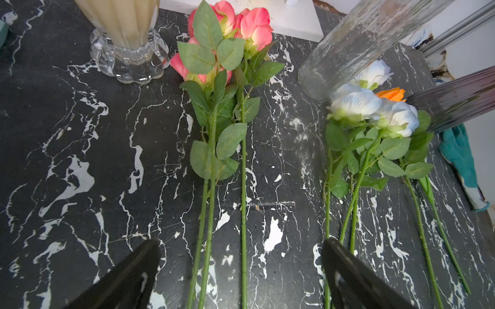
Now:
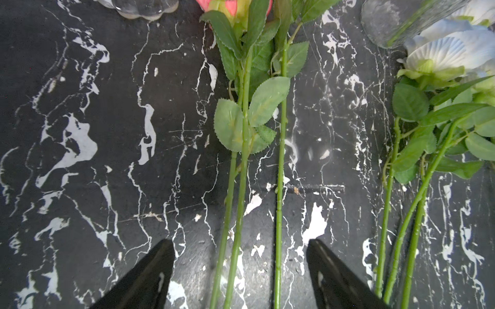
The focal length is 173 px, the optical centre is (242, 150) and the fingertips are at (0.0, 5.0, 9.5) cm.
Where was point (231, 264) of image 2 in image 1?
[203, 272]
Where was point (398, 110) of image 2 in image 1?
[330, 143]
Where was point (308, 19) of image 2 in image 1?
[258, 84]
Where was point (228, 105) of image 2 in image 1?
[200, 145]
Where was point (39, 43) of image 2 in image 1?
[52, 103]
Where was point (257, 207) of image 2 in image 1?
[226, 223]
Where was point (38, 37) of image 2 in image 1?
[52, 98]
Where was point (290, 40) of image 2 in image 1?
[247, 95]
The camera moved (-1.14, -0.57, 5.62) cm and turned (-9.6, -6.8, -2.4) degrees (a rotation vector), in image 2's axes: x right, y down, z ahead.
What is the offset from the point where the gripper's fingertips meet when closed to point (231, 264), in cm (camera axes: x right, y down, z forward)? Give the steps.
Same point in image 1: (203, 272)
Lens distortion: small
Corrected for the turn = (203, 272) rotated by (9.6, 6.8, 2.4) degrees = (223, 230)
Parallax in y = 230 - 264 = -34 px
Pixels from centre = 230 - 150 = 80 px
Depth = (focal length * move down - pixels from centre * move ahead) / parallax = (173 * (-0.57) - 80 * 5.62) / (-34) = (-98.61 - 449.6) / (-34) = -548.21 / (-34) = 16.1 cm
Right of the camera: about -1.0 cm
Down from the camera: about 9.9 cm
Offset = (right, down, depth) - fingertips = (-1.0, 9.9, 16.1) - (0.0, 5.0, 9.5) = (-1.0, 4.9, 6.6) cm
Between the fingers? no
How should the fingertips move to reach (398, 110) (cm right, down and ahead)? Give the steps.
Same point in image 1: (330, 143)
Lens distortion: small
Corrected for the turn = (330, 143) rotated by (9.6, 6.8, 2.4) degrees = (361, 116)
Parallax in x = 361 - 398 = -37 px
Pixels from centre = 361 - 242 = 119 px
Depth = (focal length * move right - pixels from centre * move ahead) / parallax = (173 * (-1.14) - 119 * 5.62) / (-37) = (-197.22 - 668.78) / (-37) = -866 / (-37) = 23.4 cm
Right of the camera: about 21.3 cm
Down from the camera: about -5.1 cm
Offset = (right, down, depth) - fingertips = (21.3, -5.1, 23.4) - (0.0, 5.0, 9.5) = (21.3, -10.1, 13.9) cm
Between the fingers? no
